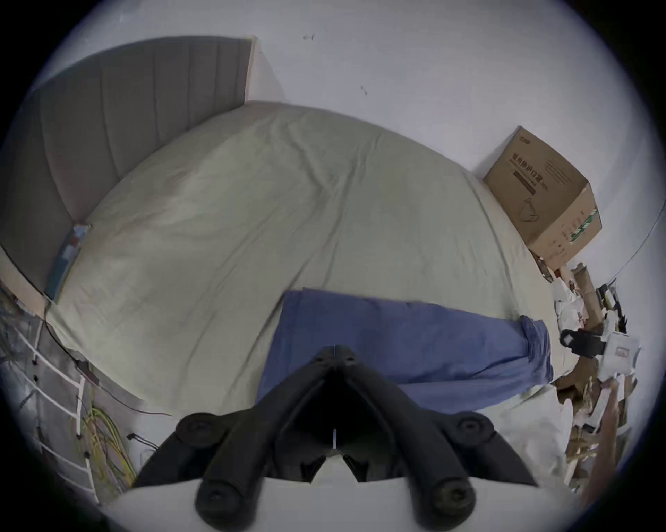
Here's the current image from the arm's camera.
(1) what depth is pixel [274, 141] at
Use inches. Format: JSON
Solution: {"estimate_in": 17.3}
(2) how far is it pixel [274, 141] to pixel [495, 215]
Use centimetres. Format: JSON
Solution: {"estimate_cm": 87.0}
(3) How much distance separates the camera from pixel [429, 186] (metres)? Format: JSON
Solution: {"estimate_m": 0.526}
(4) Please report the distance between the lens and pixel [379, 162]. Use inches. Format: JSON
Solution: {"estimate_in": 20.1}
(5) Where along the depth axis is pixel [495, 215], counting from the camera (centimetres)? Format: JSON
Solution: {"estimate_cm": 63.3}
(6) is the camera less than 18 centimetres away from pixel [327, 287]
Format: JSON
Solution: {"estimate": false}
